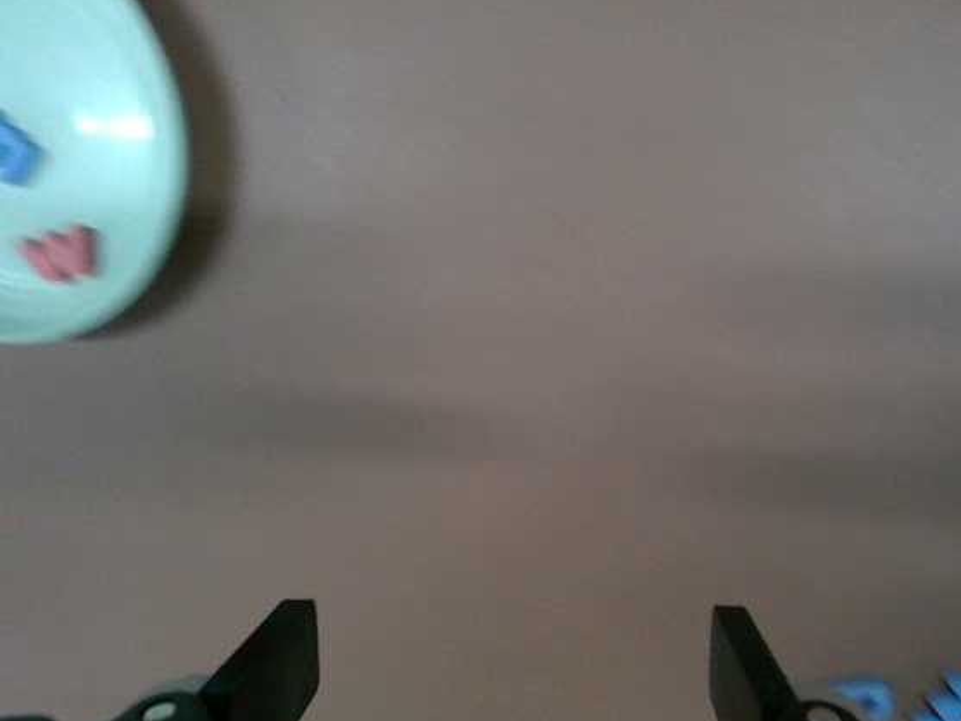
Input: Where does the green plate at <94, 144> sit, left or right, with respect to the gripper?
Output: left
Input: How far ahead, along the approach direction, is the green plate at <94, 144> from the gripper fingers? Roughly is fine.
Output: approx. 167 mm
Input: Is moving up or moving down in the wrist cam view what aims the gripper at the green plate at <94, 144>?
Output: up
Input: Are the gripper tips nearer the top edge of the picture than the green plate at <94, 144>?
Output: no
